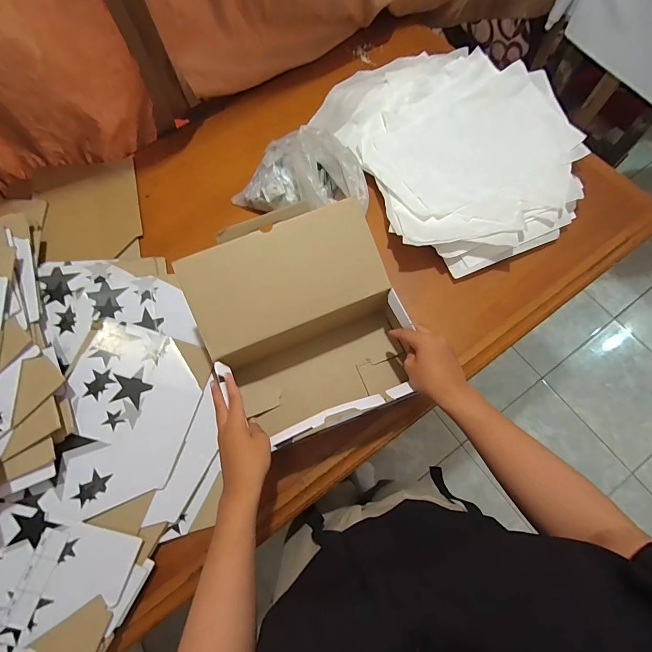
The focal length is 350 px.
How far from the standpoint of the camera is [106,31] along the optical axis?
557 millimetres

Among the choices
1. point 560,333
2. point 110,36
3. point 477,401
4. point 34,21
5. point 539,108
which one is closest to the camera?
point 477,401

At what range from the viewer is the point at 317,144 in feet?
1.878

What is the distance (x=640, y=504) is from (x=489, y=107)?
4.469ft

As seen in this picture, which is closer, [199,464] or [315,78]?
[199,464]

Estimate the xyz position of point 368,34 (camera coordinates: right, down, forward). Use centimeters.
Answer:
(10.3, -71.2, 84.9)

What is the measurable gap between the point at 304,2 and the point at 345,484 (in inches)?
47.00

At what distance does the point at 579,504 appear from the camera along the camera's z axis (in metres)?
0.340

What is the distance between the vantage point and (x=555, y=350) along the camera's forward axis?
1.315 meters

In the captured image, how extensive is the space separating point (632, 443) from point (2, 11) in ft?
6.163

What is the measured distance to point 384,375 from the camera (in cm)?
56.1

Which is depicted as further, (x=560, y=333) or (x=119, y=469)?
(x=560, y=333)

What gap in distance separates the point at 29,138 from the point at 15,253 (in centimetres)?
24.7

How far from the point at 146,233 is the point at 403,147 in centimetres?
53.5

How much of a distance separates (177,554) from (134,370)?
27.8cm

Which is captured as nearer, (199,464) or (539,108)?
(199,464)

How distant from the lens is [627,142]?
1.310m

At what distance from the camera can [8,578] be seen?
447mm

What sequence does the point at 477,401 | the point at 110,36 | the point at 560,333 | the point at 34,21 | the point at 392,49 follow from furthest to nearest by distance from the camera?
the point at 560,333 > the point at 392,49 > the point at 110,36 > the point at 34,21 > the point at 477,401

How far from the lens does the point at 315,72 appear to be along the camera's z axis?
83.1 cm

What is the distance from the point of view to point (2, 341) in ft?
1.629

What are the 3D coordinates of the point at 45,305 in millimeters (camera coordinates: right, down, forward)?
(-464, -34, 575)

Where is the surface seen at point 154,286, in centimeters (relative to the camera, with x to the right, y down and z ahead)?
(-30.4, -7.0, 61.4)
